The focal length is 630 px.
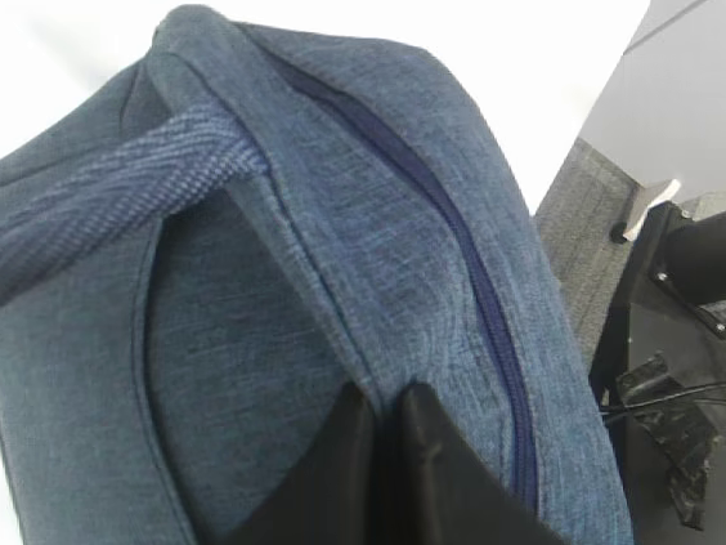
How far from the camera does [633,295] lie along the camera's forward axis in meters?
0.52

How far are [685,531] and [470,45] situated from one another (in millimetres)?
464

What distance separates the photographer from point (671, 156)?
1.53 meters

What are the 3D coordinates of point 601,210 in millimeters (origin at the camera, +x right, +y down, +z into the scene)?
(597, -155, 1574)

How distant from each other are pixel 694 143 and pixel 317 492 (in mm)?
1622

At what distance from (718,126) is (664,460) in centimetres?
111.7

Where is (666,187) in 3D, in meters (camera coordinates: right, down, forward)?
(0.763, -0.214, 1.585)

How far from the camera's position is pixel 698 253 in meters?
0.51

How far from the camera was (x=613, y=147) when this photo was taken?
1.58 m

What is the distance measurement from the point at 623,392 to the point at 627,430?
3.5 cm

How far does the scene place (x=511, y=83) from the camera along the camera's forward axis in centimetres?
59.0

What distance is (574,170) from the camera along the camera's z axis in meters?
1.57

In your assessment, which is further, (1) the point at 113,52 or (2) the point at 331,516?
(1) the point at 113,52

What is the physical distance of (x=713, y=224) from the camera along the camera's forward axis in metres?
0.51

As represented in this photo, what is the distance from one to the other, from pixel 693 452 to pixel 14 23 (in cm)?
61.6

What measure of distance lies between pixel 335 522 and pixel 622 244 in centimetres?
164.0

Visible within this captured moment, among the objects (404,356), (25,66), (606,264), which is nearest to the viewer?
(404,356)

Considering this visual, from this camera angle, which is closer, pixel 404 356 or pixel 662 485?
pixel 404 356

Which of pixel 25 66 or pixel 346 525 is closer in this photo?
pixel 346 525

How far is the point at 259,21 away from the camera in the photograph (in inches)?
19.60

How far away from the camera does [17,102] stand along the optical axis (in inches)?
16.06

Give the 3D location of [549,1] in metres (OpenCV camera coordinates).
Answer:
(0.188, -0.273, 0.636)

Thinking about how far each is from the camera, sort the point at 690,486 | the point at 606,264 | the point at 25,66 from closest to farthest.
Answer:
the point at 25,66 → the point at 690,486 → the point at 606,264
